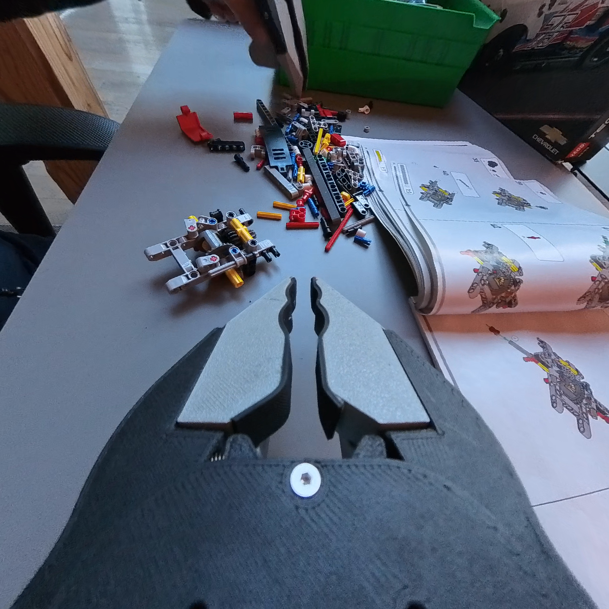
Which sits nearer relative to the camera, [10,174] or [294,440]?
[294,440]

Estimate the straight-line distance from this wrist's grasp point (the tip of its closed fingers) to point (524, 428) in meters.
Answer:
0.169

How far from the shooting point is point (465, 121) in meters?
0.401

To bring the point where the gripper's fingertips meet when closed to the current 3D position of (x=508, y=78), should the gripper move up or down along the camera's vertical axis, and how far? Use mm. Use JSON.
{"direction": "up", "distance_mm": 332}

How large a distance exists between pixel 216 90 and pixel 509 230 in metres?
0.415

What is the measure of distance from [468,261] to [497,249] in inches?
1.18

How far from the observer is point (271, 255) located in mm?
221

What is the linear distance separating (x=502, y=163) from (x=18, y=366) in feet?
1.722

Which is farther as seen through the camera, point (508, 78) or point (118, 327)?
point (508, 78)

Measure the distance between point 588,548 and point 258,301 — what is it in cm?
21.4

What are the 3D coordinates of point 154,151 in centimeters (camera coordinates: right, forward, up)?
(-16.4, 28.0, 16.7)

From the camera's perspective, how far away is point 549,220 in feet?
0.773

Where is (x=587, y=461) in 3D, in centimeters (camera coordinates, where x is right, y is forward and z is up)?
(17.3, 15.6, -9.6)

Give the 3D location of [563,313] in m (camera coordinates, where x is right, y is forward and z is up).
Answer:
(0.217, 0.214, -0.008)

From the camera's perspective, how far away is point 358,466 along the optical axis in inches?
2.05

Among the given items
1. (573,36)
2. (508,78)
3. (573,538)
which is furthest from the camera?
(508,78)

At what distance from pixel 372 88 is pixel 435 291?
38.8cm

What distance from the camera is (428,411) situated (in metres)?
0.067

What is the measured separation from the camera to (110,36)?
222.1 centimetres

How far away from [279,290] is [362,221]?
0.164 meters

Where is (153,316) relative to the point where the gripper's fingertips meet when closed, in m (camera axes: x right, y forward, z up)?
(-0.107, 0.029, -0.022)

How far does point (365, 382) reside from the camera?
75 mm

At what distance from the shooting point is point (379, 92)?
39.8 cm

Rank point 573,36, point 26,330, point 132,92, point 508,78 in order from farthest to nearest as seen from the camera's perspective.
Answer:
point 132,92, point 508,78, point 573,36, point 26,330

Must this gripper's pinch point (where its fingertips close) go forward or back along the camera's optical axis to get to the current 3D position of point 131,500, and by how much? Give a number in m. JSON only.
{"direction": "back", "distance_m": 0.103}

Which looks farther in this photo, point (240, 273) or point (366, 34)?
point (366, 34)

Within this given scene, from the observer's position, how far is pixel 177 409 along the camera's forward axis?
67mm
